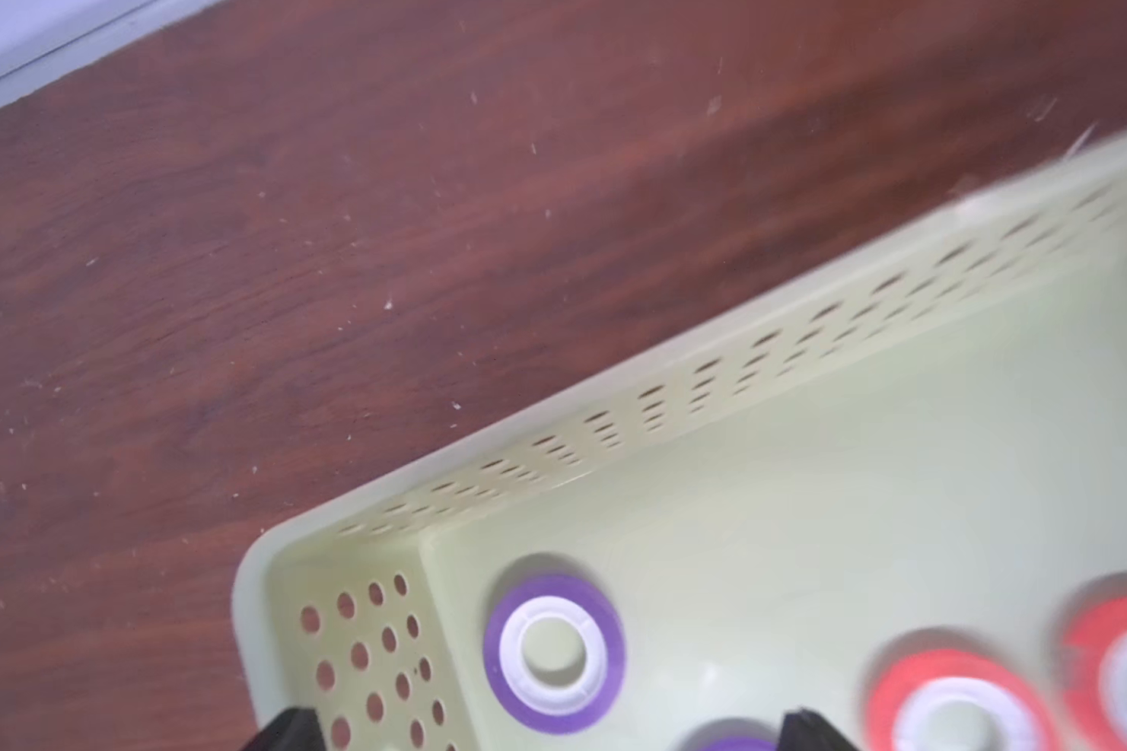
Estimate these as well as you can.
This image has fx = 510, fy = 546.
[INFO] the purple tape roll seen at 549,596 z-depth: 7.5 inches
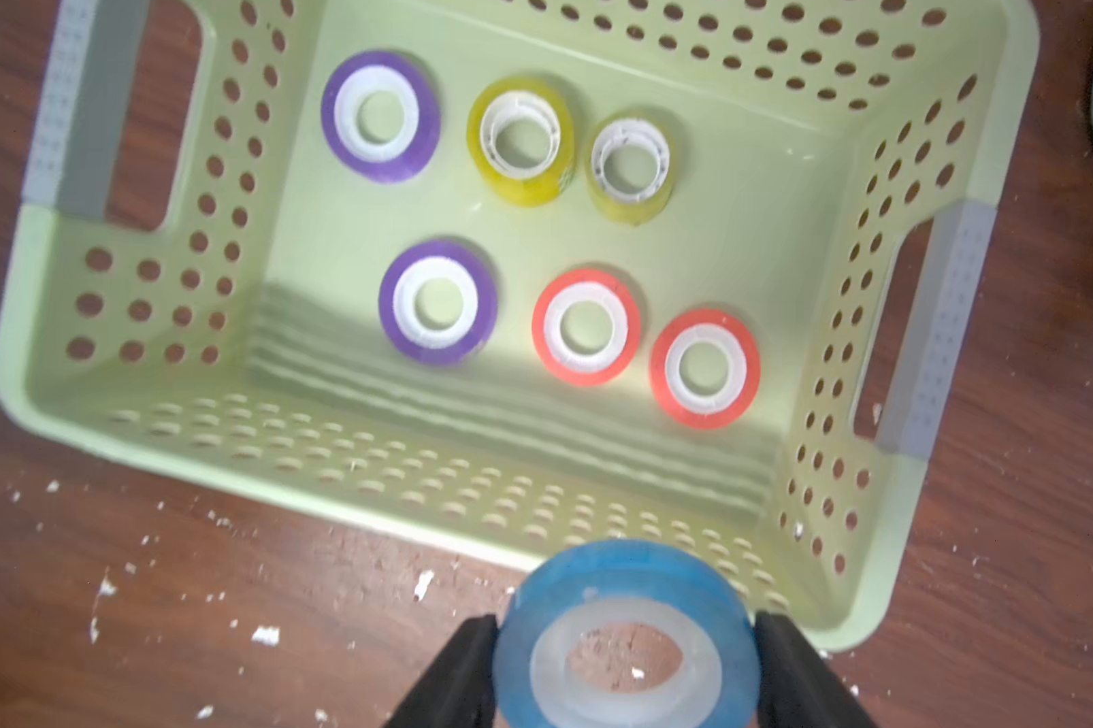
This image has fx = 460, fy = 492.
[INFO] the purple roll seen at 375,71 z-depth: 8.6 inches
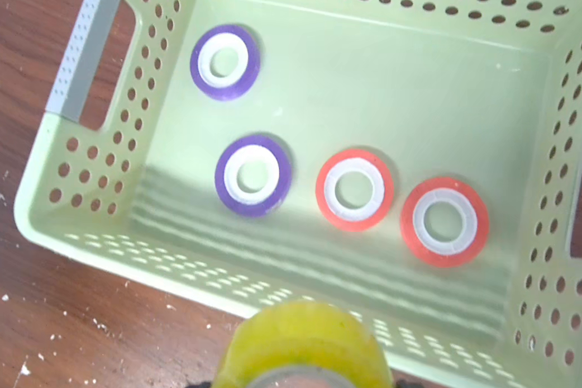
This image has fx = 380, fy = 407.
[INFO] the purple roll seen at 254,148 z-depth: 10.9 inches
